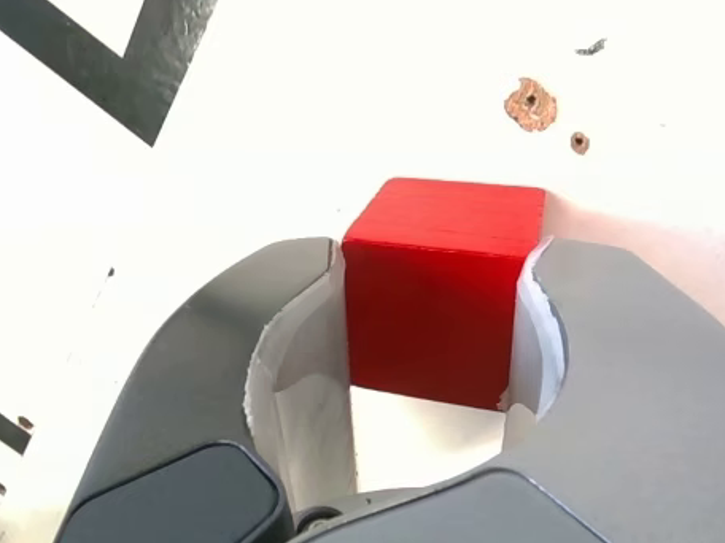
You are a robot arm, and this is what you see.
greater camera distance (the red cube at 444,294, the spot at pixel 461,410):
the spot at pixel 461,410
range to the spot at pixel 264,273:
104 mm
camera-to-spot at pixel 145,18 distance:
166 mm
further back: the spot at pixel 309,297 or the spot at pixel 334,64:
the spot at pixel 334,64
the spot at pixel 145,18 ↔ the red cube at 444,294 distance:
114 mm
